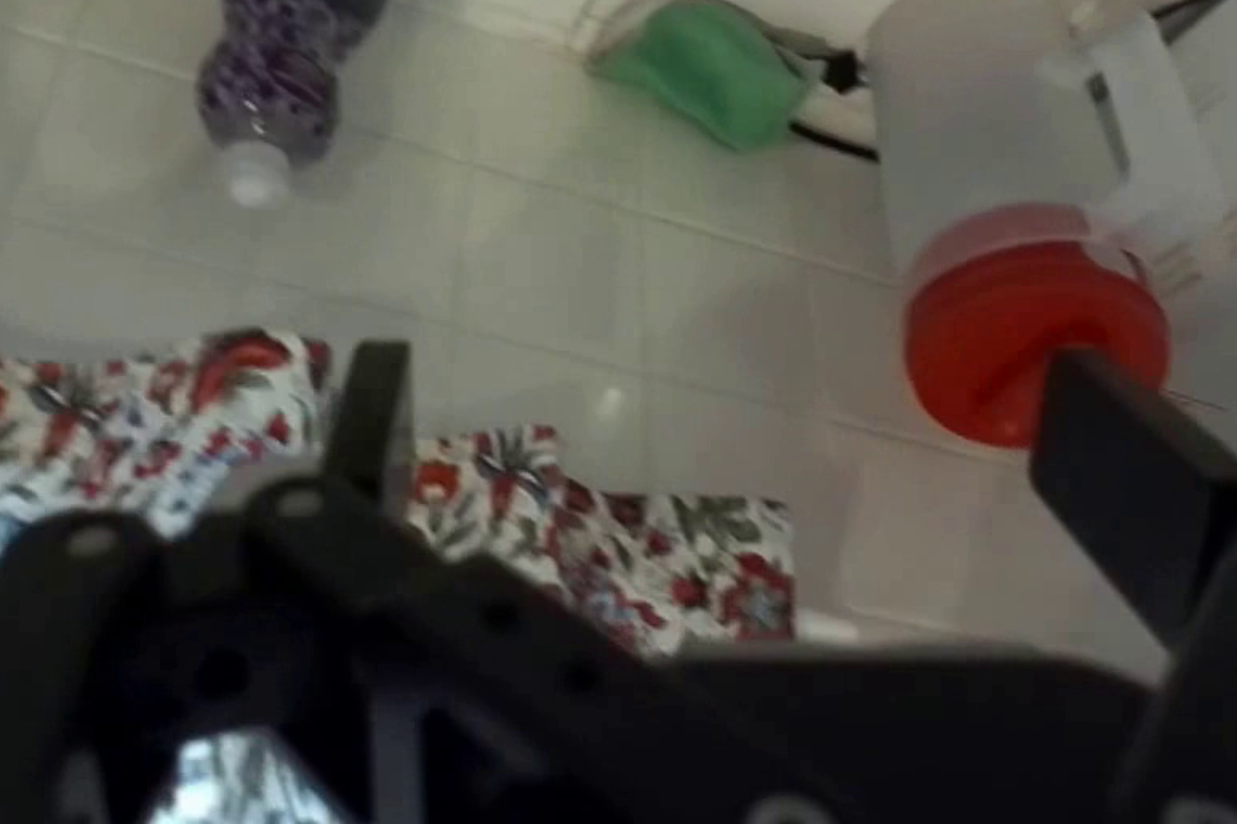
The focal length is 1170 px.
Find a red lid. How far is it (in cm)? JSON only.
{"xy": [1008, 320], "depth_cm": 55.7}
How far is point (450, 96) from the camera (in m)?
0.681
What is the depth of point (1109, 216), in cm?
55.8
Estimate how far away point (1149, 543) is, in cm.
13.3
